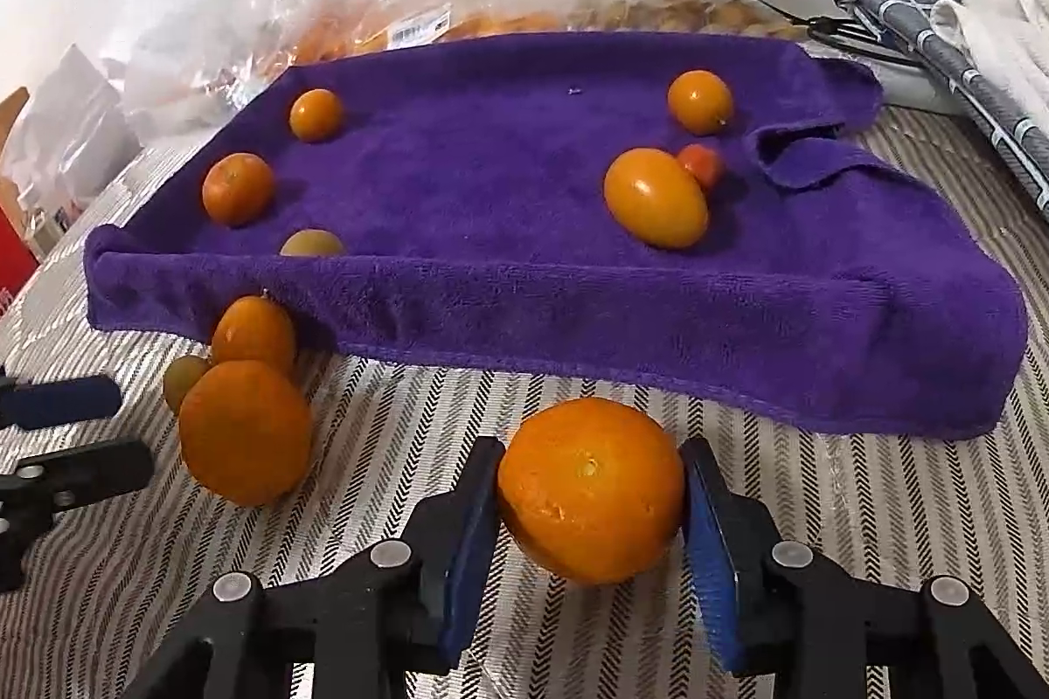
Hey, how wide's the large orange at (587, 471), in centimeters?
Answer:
About 4 cm.
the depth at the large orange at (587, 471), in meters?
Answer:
About 0.10 m.
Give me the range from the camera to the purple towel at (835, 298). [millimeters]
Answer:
About 126 mm.
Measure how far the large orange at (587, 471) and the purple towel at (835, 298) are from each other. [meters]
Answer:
About 0.08 m.
